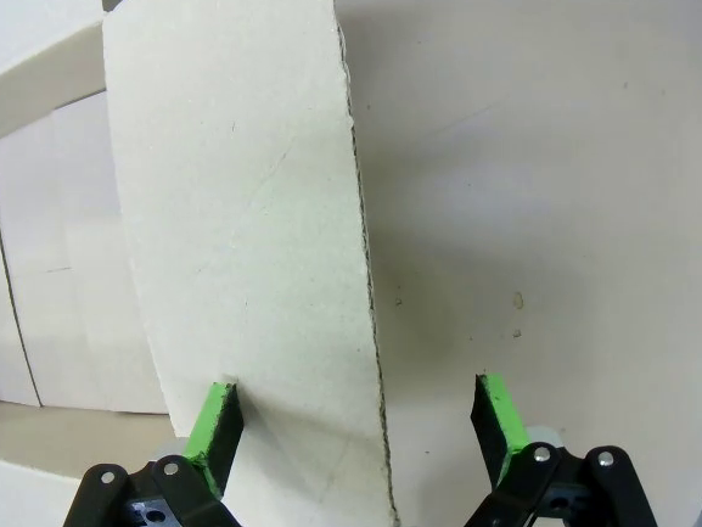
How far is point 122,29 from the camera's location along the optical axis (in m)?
0.131

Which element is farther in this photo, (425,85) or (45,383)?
(45,383)

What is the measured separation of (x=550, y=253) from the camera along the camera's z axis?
258mm

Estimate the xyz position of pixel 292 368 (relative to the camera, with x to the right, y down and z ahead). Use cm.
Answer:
(-1.7, 3.1, 12.6)

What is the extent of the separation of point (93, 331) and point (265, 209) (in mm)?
262

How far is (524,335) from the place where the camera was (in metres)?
0.269

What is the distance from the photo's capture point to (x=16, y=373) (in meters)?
0.324

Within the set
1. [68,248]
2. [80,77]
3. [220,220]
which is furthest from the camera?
[68,248]

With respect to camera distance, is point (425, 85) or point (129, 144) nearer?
point (129, 144)

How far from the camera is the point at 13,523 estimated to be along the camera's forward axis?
0.220 meters

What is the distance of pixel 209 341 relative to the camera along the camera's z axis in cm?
13.8

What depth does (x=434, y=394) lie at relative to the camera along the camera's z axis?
0.926 ft

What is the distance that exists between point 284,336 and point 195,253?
39 mm

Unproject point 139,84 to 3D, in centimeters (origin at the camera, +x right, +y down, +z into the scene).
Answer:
(-7.3, -6.2, 13.2)

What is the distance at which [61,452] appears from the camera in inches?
9.74

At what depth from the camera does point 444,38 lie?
0.797 feet

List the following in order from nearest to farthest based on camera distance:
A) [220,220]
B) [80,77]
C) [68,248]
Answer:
[220,220] → [80,77] → [68,248]

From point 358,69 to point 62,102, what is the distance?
0.723 ft

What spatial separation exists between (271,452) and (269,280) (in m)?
0.060

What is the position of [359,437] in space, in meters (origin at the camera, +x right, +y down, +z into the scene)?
(0.003, 0.051, 0.123)

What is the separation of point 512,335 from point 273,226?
0.670 ft

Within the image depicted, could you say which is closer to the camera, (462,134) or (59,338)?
(462,134)

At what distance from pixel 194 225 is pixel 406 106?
0.169 metres
